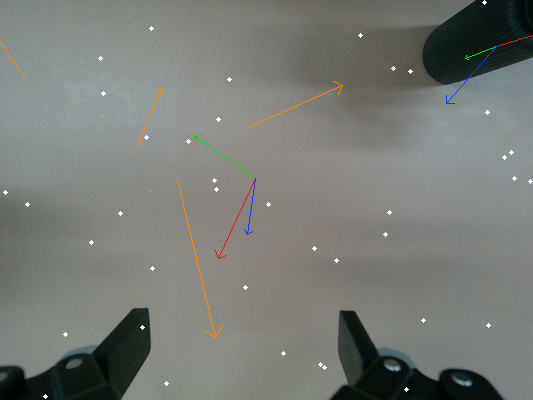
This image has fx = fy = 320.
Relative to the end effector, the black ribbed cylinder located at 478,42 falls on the right.
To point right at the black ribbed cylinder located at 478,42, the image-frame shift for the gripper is up.
